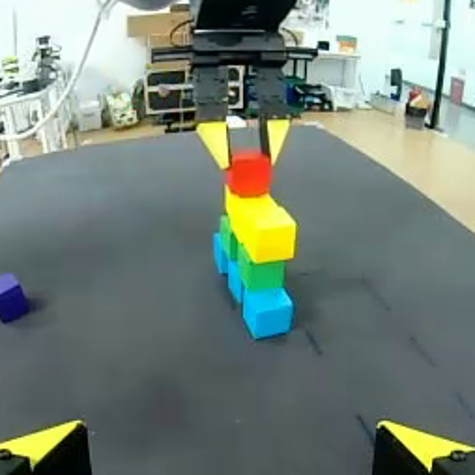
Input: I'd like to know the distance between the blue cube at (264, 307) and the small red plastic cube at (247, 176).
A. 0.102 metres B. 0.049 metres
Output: A. 0.102 metres
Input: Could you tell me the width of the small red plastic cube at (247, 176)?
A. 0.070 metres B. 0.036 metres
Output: B. 0.036 metres
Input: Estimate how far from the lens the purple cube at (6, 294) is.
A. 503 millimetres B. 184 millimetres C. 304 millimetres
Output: C. 304 millimetres
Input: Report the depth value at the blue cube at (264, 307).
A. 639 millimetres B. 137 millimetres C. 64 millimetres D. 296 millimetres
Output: D. 296 millimetres
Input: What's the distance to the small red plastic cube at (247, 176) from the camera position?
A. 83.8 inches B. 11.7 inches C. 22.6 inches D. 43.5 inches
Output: B. 11.7 inches
